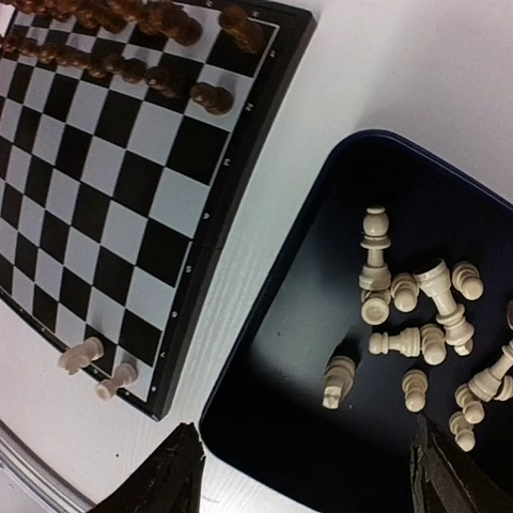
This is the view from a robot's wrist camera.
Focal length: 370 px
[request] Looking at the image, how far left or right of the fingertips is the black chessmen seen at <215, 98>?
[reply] Roughly 0.043 m to the left.
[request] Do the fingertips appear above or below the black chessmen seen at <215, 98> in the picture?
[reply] The fingertips appear below the black chessmen seen at <215, 98> in the picture.
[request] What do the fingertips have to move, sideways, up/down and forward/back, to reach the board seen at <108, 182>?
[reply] Head 0.123 m to the left, 0.039 m up and 0.146 m forward.
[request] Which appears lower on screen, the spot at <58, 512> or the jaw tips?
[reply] In the photo, the spot at <58, 512> appears lower than the jaw tips.
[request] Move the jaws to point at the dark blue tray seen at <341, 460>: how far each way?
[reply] 0.024 m to the right and 0.125 m down in the gripper's frame.
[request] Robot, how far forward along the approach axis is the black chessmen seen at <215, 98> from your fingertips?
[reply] Something like 0.125 m.
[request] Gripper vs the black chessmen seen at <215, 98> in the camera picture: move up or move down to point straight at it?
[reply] Shift up.
